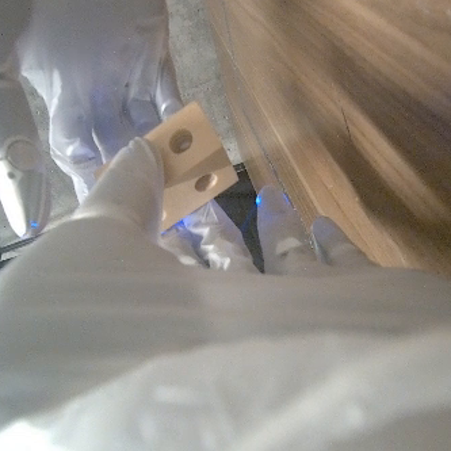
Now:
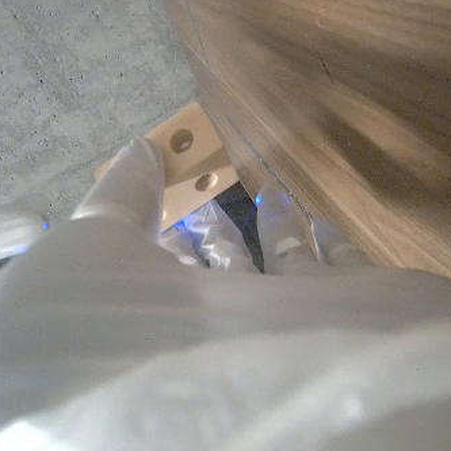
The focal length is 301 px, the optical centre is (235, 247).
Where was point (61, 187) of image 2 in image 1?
hidden
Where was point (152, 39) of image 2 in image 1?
[180, 13]
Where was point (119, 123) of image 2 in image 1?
hidden
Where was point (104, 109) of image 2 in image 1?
hidden
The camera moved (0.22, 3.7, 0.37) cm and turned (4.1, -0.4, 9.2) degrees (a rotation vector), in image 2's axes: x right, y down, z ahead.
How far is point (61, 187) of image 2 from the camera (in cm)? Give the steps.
Same point in image 1: hidden, so can't triangulate
Estimated depth ≈ 81.0 cm
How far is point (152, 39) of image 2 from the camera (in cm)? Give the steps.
Same point in image 1: (180, 13)
Lens distortion: small, but non-square pixels can throw off triangulation
Estimated depth ≈ 67.6 cm
